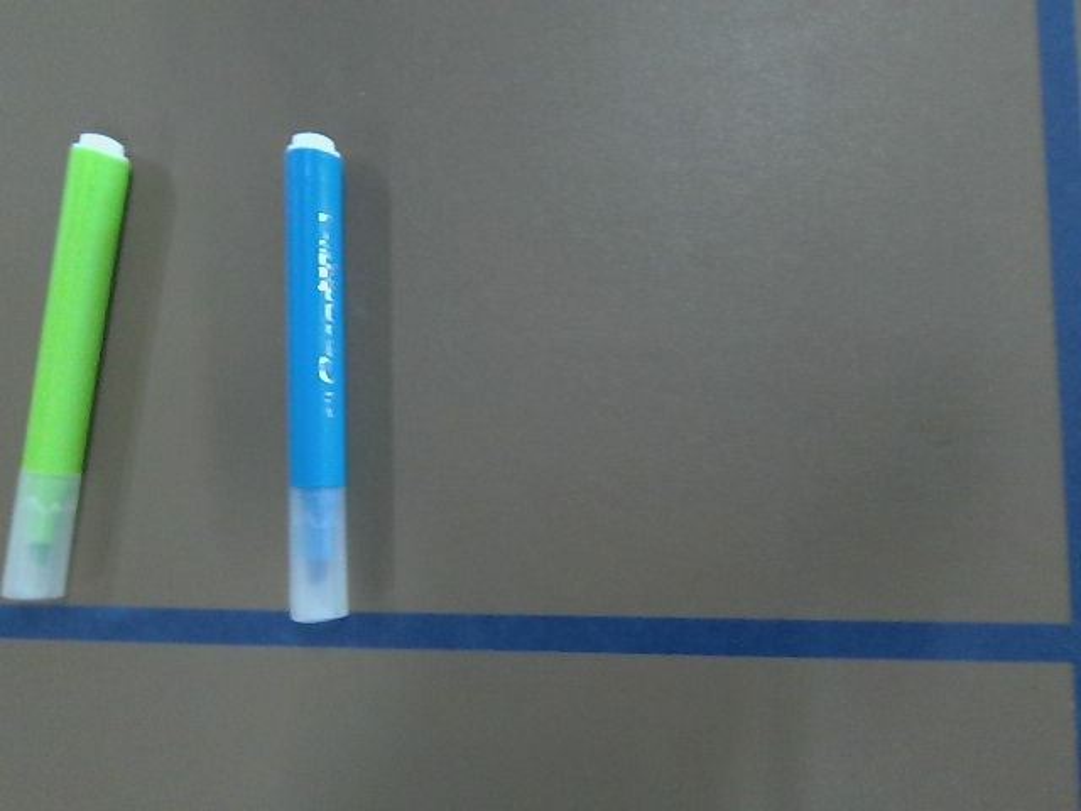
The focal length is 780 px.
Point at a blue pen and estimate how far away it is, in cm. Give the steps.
Position in the image: (313, 161)
Edge pixels: (314, 134), (319, 620)
Size in the image = √((319 - 314)² + (620 - 134)²) = 486 px
True size ≈ 13.3 cm
Depth = focal length · true size / size in the image = 780 · 13.3 / 486 = 21.3 cm
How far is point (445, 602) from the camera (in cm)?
21.5
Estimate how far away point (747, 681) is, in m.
0.21
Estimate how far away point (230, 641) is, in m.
0.22
